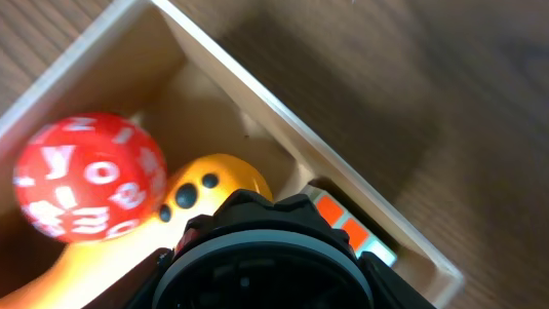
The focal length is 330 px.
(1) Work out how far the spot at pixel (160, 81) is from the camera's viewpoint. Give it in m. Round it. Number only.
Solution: 0.23
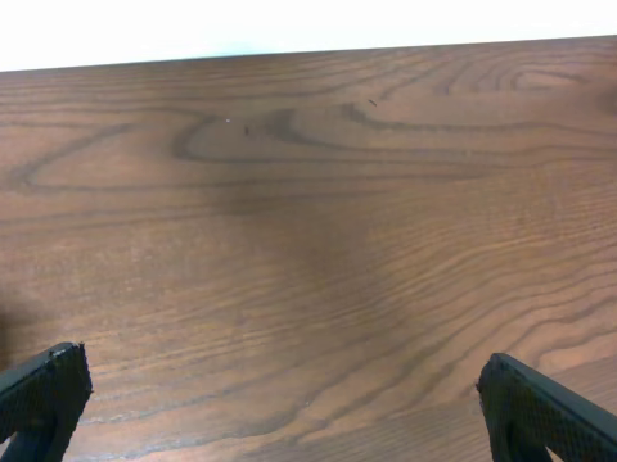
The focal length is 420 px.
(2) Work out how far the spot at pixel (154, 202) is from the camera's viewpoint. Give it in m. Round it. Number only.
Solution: 0.35
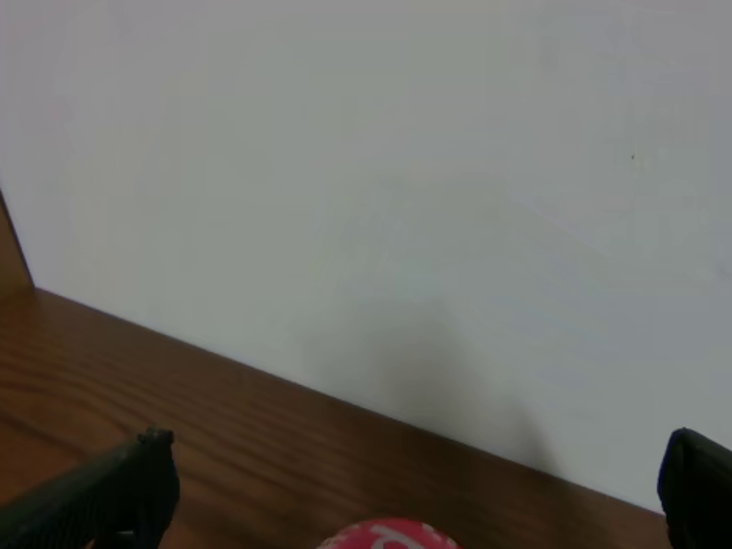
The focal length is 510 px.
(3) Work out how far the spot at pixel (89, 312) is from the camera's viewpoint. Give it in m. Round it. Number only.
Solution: 0.30
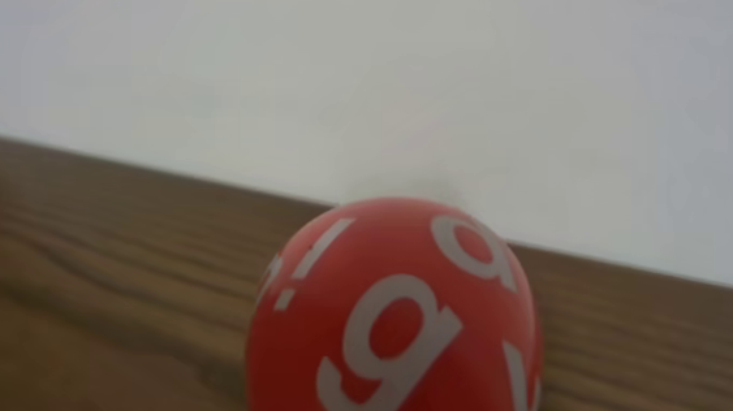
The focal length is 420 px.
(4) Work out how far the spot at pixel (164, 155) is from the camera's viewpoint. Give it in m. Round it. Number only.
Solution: 0.20
